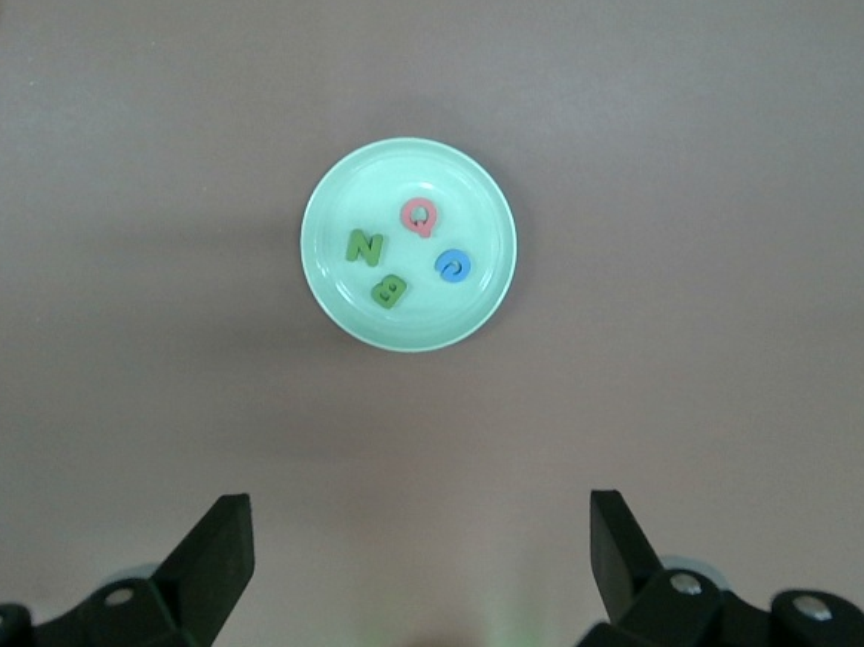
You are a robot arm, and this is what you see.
How far is the mint green plate seen at (428, 174) from the tool's pointing line, up or down, in the wrist camera image? Answer in centimetres.
up: 12.6 centimeters
if the hand moves 20 centimeters straight ahead, does it still fall short of the mint green plate seen at (428, 174)
(Y/N)
Y
